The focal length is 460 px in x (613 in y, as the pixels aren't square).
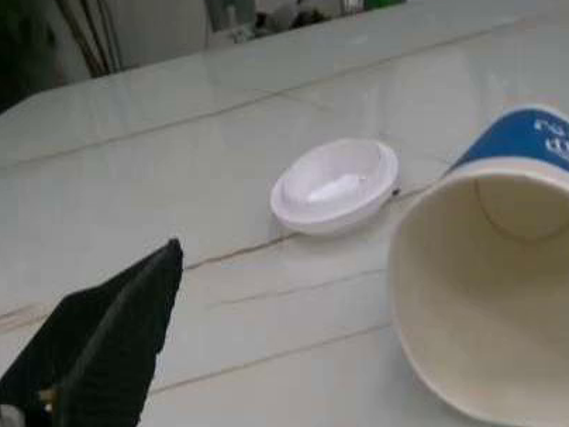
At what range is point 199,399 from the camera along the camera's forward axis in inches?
9.31

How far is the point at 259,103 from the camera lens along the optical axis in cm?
57.0

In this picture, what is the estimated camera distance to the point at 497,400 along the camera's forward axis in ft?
0.588

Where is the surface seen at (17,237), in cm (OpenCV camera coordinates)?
(-25.6, 1.8, 46.4)

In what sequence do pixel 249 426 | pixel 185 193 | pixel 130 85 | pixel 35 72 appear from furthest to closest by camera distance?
pixel 35 72 → pixel 130 85 → pixel 185 193 → pixel 249 426

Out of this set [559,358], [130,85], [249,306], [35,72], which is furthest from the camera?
[35,72]

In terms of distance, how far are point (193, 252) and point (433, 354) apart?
0.684 ft

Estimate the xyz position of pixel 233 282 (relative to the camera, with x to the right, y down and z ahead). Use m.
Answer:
(-0.033, 0.035, 0.305)

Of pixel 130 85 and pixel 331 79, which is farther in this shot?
pixel 130 85

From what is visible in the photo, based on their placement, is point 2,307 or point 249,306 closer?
point 249,306

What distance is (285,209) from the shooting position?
12.80 inches

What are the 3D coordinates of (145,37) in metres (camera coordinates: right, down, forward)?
(-0.768, -0.733, 2.681)

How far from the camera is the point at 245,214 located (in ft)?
1.203

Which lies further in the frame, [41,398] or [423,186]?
[423,186]

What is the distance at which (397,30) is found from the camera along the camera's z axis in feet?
2.111

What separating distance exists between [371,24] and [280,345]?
552mm

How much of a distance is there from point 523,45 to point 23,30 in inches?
112.31

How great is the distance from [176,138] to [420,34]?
0.332 m

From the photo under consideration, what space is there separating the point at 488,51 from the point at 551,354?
0.382 meters

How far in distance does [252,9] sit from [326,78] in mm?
1482

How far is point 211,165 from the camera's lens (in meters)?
0.462

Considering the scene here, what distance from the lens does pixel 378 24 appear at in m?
0.698

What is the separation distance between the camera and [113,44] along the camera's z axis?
2556mm
